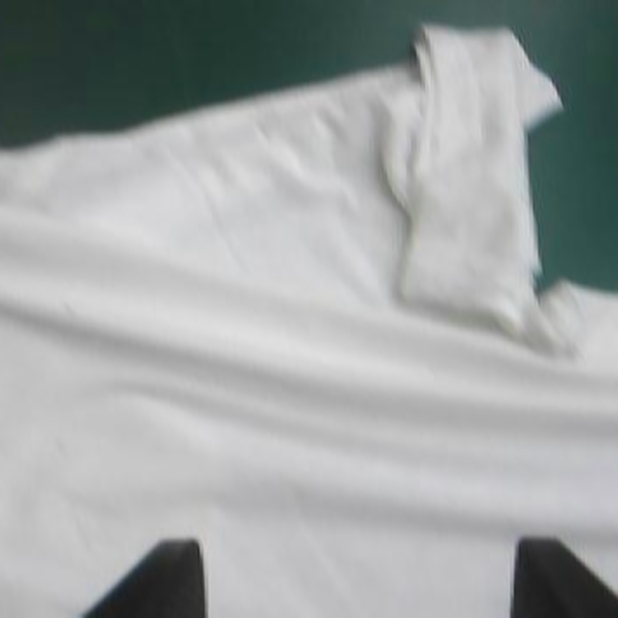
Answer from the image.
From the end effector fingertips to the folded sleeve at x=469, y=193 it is 356 mm.
